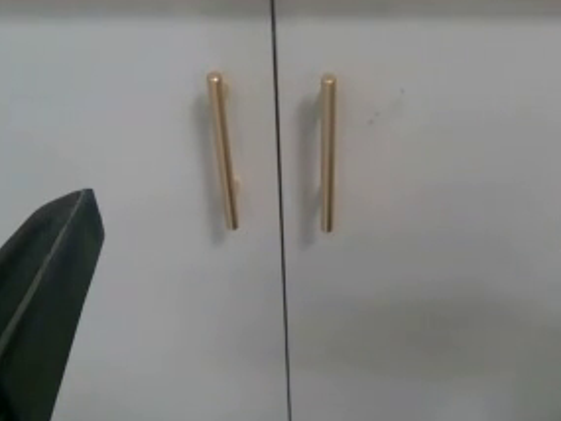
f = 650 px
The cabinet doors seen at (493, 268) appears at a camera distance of 54 cm.
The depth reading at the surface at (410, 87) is 43 cm.
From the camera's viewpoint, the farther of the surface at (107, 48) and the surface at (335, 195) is the surface at (335, 195).
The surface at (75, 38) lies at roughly 42 cm from the camera.
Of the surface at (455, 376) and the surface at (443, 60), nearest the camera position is the surface at (443, 60).
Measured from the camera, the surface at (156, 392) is 69 cm away.
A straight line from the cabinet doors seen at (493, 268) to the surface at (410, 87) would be 20 cm long.
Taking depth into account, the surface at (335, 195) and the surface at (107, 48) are 19 cm apart.
